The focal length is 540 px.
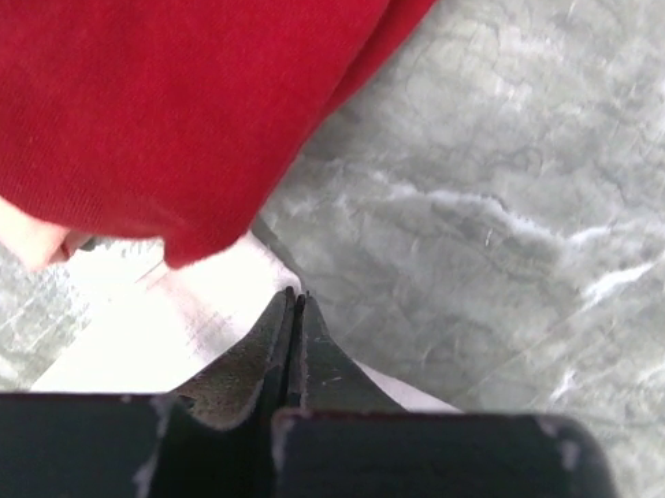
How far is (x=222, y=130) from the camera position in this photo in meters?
0.096

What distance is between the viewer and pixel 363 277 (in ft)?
0.500

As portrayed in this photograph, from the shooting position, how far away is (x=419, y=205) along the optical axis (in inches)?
5.88

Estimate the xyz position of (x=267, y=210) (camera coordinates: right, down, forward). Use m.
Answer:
(-0.018, -0.011, 0.150)

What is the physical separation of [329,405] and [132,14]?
0.243ft

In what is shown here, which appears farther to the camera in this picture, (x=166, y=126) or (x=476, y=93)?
(x=476, y=93)

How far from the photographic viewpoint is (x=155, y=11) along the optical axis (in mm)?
93

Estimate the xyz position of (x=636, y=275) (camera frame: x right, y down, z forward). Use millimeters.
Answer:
(86, 8, 153)

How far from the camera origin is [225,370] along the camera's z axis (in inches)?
3.56

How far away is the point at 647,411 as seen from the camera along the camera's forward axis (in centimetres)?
16.0

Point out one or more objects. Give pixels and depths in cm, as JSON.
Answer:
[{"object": "cream cloth", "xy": [144, 335], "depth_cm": 15.4}]

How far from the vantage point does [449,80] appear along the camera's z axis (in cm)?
14.4

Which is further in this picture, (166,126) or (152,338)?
(152,338)

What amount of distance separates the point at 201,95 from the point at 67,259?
0.235ft

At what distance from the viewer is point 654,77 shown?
0.474 ft

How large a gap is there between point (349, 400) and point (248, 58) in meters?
0.061

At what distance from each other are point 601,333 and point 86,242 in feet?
0.491

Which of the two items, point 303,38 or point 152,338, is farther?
point 152,338
